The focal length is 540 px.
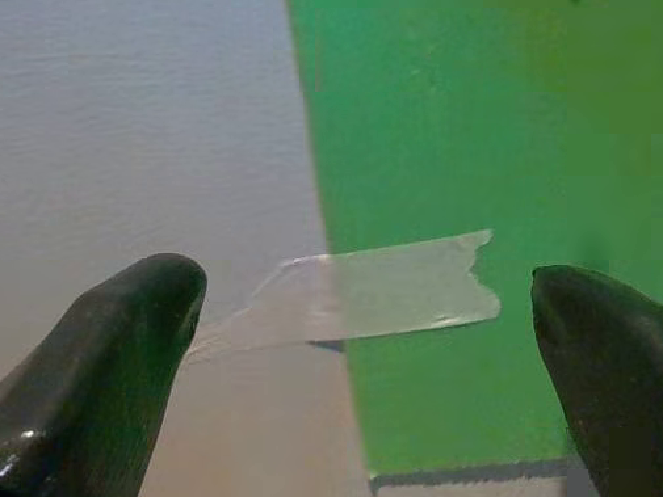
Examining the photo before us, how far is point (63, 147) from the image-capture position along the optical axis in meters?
0.208

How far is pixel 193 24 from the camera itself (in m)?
0.185

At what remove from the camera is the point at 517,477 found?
0.262 m

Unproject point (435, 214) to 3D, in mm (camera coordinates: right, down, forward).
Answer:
(41, -13, 211)

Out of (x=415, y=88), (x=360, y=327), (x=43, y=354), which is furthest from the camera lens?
(x=360, y=327)

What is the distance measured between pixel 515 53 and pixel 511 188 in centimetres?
4.9

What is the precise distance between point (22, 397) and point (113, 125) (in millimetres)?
165

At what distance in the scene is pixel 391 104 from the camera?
195 millimetres

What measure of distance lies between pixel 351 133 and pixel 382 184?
2.3 centimetres

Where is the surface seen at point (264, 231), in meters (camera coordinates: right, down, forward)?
(-0.028, -0.007, 0.222)

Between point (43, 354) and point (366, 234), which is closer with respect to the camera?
point (43, 354)

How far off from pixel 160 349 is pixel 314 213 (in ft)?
0.461

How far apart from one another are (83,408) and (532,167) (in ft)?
0.587

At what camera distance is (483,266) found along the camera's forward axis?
8.61 inches

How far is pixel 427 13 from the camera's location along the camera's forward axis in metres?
0.181

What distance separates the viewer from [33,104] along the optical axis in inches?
7.90

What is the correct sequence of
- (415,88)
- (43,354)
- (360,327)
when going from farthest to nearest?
1. (360,327)
2. (415,88)
3. (43,354)

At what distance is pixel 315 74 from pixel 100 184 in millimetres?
98

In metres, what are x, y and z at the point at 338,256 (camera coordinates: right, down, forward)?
(0.003, 0.003, 0.224)

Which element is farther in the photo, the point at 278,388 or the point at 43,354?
the point at 278,388

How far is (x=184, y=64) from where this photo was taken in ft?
0.628

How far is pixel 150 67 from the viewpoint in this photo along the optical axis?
0.193 metres

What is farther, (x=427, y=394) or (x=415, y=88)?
(x=427, y=394)
